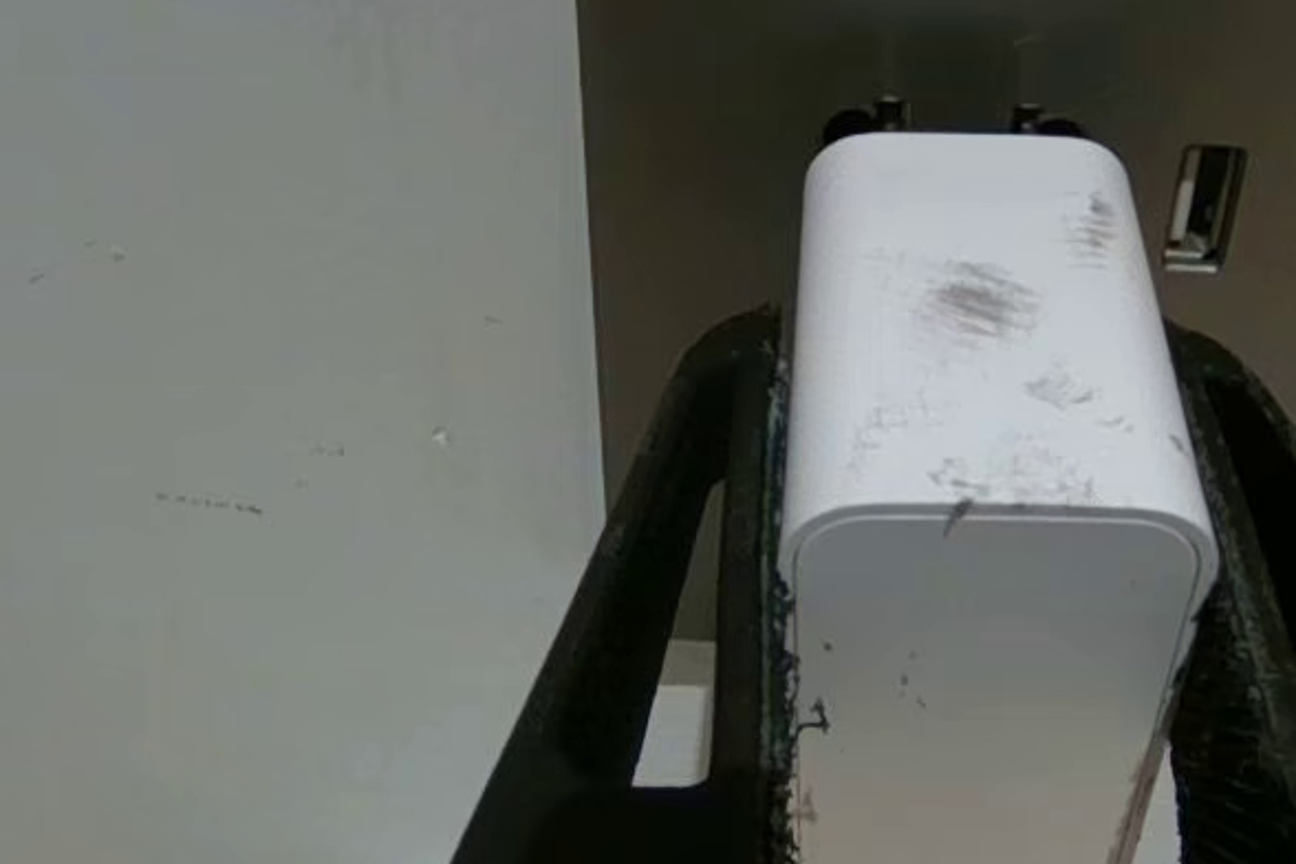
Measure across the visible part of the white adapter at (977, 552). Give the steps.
Real size ≈ 2.9 cm
Opposite edges: (779, 552), (1217, 552)
Apparent size = 1217 - 779 = 438 px
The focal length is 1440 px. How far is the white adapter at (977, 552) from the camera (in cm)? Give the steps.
Distance from the camera = focal length * real size / apparent size = 1440 * 2.9 / 438 = 9.5 cm
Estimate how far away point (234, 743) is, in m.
0.19
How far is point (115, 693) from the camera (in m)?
0.18
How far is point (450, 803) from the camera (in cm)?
19.2
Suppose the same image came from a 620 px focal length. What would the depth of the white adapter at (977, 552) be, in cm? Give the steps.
Distance from the camera = focal length * real size / apparent size = 620 * 2.9 / 438 = 4.1 cm
